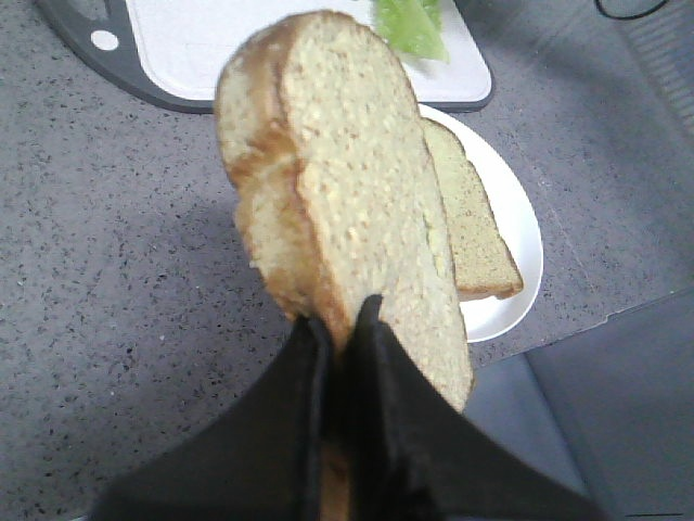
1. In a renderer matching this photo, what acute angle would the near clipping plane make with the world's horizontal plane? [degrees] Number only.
35
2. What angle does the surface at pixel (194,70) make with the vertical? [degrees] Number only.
89
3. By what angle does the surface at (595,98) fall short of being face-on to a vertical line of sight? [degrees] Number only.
0
